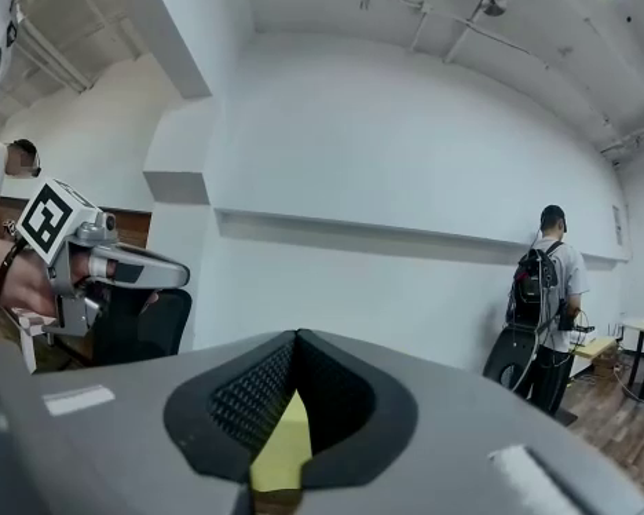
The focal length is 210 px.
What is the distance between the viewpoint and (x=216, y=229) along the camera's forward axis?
1145mm

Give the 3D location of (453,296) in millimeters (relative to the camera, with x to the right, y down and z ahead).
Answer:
(881, 278, 1297)

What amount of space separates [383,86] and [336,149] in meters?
0.67

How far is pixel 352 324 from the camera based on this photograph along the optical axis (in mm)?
1254

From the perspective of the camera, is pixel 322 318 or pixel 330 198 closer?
pixel 330 198

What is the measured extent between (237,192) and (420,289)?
1.26m

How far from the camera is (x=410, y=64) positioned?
1190mm

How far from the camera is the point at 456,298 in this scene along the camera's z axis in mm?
1299

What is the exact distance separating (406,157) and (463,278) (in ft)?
2.92

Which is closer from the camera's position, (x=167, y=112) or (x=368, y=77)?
(x=167, y=112)

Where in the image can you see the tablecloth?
(280,449)

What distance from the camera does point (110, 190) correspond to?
1.04 meters

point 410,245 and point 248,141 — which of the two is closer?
point 248,141

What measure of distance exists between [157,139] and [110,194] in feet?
2.21

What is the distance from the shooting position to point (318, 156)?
110.6 cm

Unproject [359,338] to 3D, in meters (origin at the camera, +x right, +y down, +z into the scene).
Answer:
(0.235, 0.496, 1.256)

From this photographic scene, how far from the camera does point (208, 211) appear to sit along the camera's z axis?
3.388 feet

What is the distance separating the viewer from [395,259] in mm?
1277
